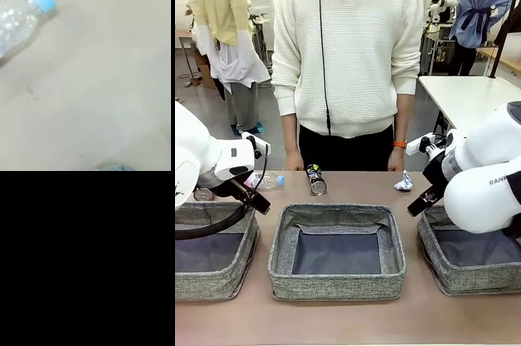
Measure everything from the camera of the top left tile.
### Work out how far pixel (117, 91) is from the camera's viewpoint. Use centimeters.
Around 24.9cm.

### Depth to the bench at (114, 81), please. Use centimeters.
Around 25.2cm.

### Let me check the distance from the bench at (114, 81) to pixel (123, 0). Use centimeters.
Around 9.4cm.

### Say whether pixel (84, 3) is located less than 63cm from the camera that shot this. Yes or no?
Yes.

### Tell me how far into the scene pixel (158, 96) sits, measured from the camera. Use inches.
Around 9.4in.

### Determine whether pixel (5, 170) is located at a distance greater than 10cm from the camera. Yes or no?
Yes.

